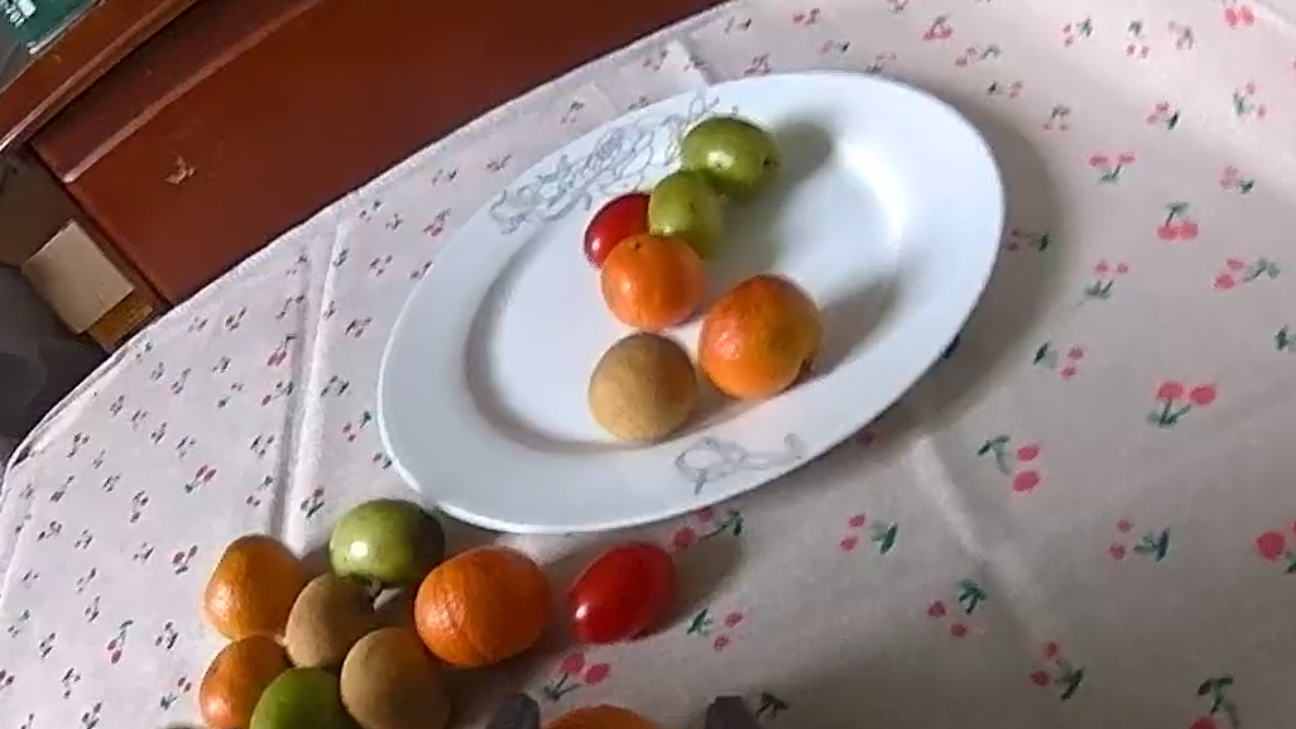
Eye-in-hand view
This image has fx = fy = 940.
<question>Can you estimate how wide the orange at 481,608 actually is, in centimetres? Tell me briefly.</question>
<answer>Width-wise, the orange at 481,608 comes in at 3.3 cm.</answer>
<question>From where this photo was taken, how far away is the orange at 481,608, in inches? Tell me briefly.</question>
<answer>Along the camera's viewing axis, the orange at 481,608 is 8.5 in out.</answer>
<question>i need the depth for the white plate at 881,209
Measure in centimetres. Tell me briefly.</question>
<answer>Measured from the camera, the white plate at 881,209 is 26.6 cm away.</answer>
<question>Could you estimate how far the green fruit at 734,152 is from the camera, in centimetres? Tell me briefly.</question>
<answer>The range from the camera to the green fruit at 734,152 is 28.4 cm.</answer>
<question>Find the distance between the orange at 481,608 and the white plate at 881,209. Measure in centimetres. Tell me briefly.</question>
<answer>The orange at 481,608 and the white plate at 881,209 are 16.6 cm apart.</answer>
